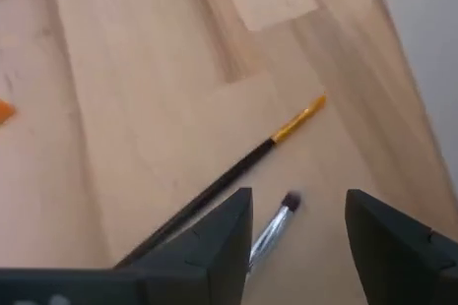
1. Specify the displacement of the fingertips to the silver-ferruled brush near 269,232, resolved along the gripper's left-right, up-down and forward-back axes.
Left: 1.2 cm, then down: 1.6 cm, then forward: 1.4 cm.
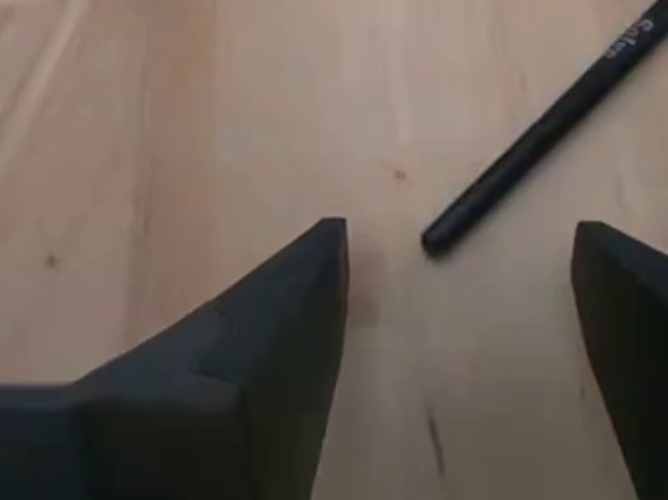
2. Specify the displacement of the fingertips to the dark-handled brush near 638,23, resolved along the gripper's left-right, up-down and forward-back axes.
Right: 3.4 cm, then up: 3.7 cm, then forward: 3.4 cm.
